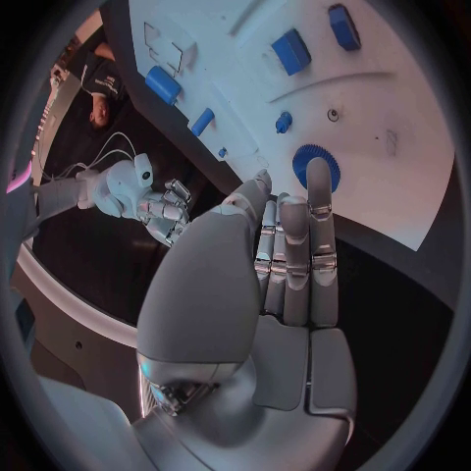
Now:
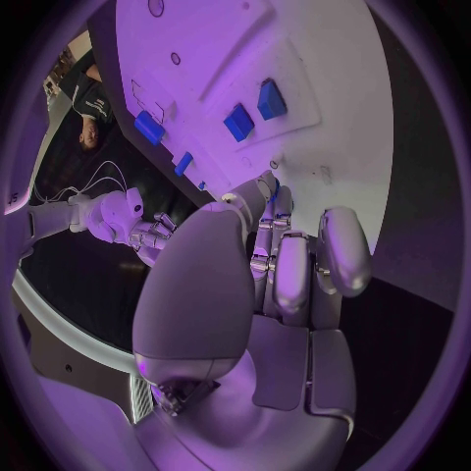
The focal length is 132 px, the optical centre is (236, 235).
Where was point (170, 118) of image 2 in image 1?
[187, 68]
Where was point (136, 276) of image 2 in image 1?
[148, 253]
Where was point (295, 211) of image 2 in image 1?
[341, 187]
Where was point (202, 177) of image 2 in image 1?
[223, 141]
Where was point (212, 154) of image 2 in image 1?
[239, 109]
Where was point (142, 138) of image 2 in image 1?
[154, 107]
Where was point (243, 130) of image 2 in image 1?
[299, 60]
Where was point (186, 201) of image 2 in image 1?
[201, 178]
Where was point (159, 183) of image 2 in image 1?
[172, 160]
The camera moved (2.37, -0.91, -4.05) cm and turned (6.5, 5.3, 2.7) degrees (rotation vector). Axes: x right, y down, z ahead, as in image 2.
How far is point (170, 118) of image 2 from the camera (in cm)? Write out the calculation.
Match in image 1: (187, 68)
Lens distortion: too large to triangulate
Estimated depth ≈ 16.6 cm
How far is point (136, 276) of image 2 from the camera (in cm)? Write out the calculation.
Match in image 1: (148, 253)
Lens distortion: too large to triangulate
Estimated depth ≈ 111.6 cm
